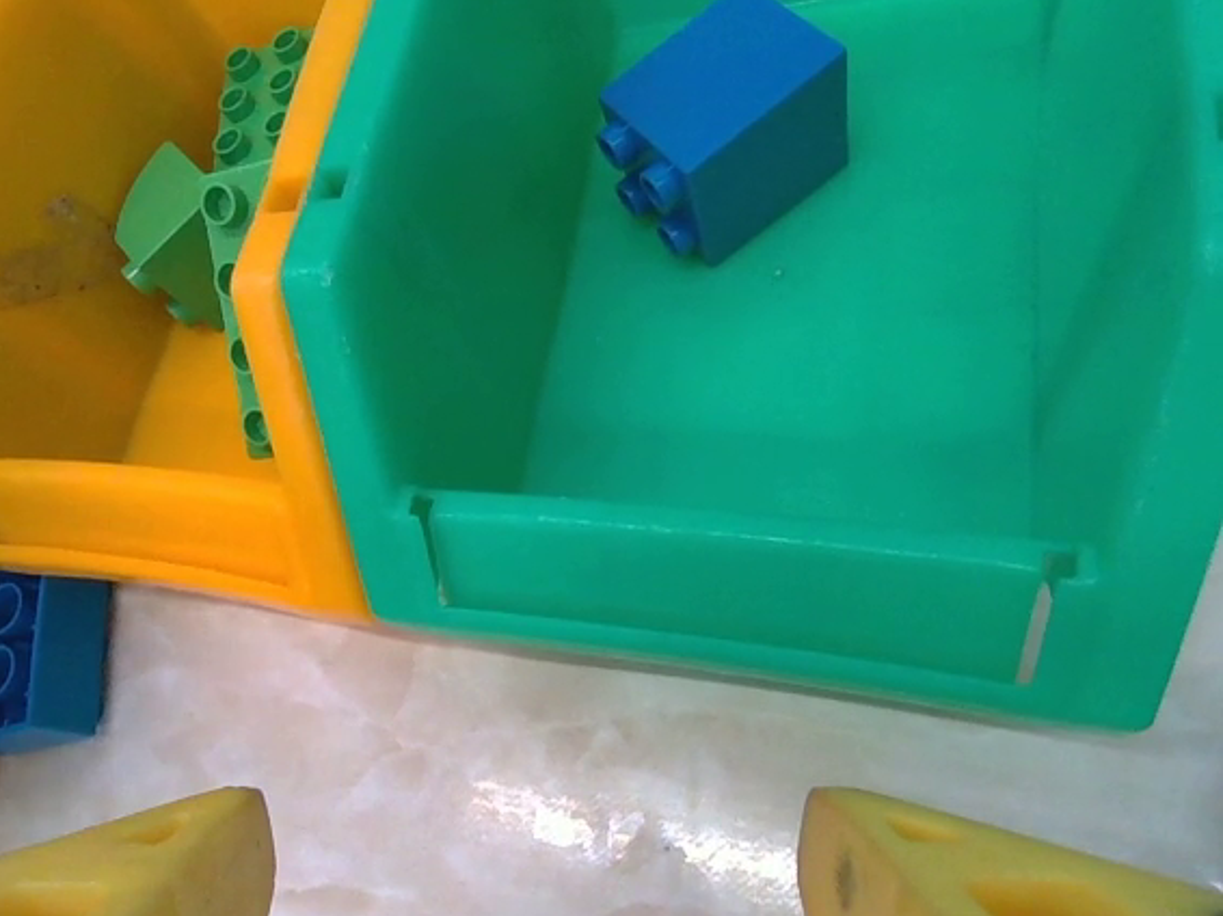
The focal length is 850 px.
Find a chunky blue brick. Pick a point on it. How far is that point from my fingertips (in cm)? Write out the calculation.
Where the fingertips would meet: at (537, 831), depth ≈ 9.3 cm
Chunky blue brick: at (727, 128), depth ≈ 16.3 cm
Ahead = object depth − fingertip depth = 16.3 − 9.3 = 7.0 cm
Right of the fingertips ≈ 3.7 cm
Down from the fingertips ≈ -10.9 cm
Distance = √(ahead² + right² + down²) = √(7.0² + 3.7² + (-10.9)²) = 13.5 cm
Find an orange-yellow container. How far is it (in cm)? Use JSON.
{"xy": [59, 424], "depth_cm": 21.5}
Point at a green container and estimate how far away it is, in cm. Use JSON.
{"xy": [899, 456], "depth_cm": 16.1}
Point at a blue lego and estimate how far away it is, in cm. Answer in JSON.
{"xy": [24, 636], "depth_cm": 20.3}
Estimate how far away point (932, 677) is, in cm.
11.9
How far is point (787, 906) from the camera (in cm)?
14.4
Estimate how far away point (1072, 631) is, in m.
0.108
